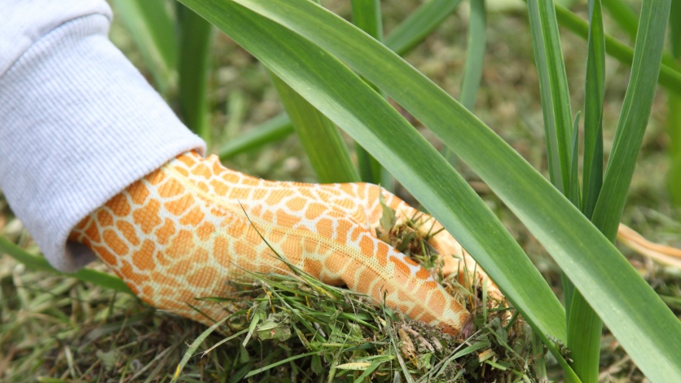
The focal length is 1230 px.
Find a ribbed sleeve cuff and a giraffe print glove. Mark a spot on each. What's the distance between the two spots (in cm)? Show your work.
Ribbed sleeve cuff: at (70, 132), depth: about 49.8 cm
Giraffe print glove: at (270, 235), depth: about 50.3 cm
Difference in the image plane: about 9.0 cm
Depth difference = 50.3 - 49.8 = 0.5 cm
Total distance = sqrt(difference in the image plane^2 + depth difference^2) = sqrt(9.0^2 + 0.5^2) = 9.0 cm
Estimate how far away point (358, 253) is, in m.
0.498
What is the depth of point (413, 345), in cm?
49.0
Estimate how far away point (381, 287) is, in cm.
49.9
